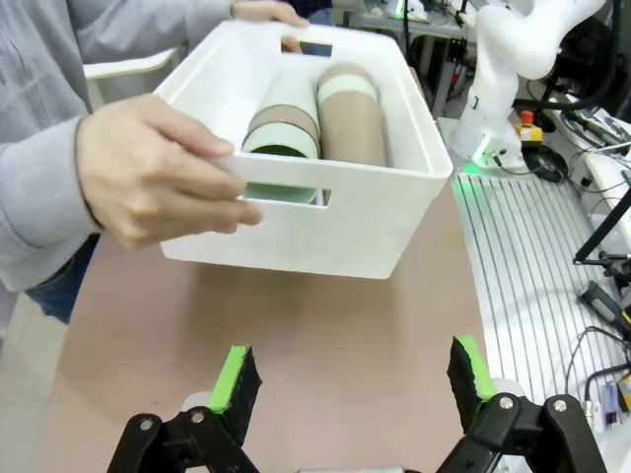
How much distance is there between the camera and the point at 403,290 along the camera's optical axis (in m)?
0.491

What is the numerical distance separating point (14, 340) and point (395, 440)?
5.906 ft

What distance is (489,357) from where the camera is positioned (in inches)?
22.49

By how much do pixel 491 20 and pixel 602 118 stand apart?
691 mm

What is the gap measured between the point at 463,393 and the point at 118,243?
554 millimetres

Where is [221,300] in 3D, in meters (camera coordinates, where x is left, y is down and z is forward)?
(0.129, 0.076, 0.472)

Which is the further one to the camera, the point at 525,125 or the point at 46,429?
the point at 525,125

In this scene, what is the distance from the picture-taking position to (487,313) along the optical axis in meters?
0.623

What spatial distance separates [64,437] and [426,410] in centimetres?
47.1

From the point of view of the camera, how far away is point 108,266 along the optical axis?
49.3cm

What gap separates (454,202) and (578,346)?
0.411 metres

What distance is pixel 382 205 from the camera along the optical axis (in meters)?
0.269

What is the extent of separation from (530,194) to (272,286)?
731 millimetres

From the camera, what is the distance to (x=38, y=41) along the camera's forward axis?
0.993 feet

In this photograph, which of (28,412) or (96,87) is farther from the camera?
(96,87)

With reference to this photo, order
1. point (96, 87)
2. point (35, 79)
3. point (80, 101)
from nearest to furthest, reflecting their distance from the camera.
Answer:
1. point (35, 79)
2. point (80, 101)
3. point (96, 87)

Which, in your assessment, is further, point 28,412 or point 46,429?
point 28,412

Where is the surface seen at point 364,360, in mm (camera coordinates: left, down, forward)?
(-60, 146, 431)

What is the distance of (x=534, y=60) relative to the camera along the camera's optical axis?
55.4cm

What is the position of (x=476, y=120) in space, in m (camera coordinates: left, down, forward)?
(-0.398, -0.306, 0.792)

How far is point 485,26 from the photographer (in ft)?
2.036

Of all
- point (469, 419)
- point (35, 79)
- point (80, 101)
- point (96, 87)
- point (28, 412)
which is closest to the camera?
point (469, 419)

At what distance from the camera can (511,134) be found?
819mm
